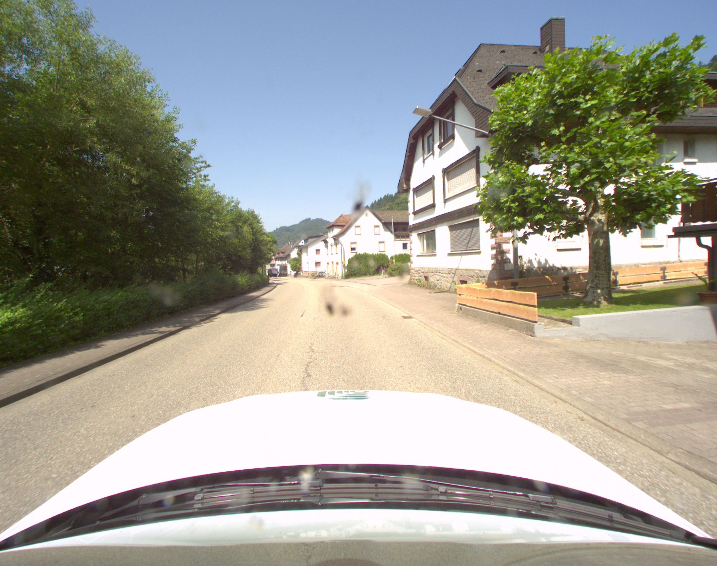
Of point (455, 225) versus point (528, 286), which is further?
point (455, 225)

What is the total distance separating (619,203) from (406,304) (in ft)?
25.5

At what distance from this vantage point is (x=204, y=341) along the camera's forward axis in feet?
24.8

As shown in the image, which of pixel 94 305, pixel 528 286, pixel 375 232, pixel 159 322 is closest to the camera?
pixel 94 305

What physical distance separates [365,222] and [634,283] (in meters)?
43.7

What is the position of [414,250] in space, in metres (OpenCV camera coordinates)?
(3.65, -2.14, 21.43)

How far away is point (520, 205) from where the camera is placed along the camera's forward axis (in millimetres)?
7597

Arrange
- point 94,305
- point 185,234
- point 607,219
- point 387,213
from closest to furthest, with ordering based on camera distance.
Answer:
point 94,305 < point 607,219 < point 185,234 < point 387,213

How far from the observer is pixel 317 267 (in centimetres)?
7679

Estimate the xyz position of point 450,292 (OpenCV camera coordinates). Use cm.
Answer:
(445, 43, 1621)

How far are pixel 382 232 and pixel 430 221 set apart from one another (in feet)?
120

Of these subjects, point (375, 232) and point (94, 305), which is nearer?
point (94, 305)

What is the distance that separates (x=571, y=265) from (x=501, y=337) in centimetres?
861

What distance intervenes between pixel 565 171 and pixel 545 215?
36.4 inches

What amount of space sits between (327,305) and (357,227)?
134 ft

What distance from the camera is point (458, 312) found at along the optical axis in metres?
10.2

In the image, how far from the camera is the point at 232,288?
64.2ft

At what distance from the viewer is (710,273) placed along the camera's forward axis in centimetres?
760

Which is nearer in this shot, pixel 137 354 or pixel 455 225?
pixel 137 354

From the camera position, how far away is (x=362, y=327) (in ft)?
27.9

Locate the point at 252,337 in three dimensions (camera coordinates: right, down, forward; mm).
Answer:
(-2554, 1282, 7609)

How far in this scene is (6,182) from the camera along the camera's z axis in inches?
322

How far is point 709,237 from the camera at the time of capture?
7.57 meters
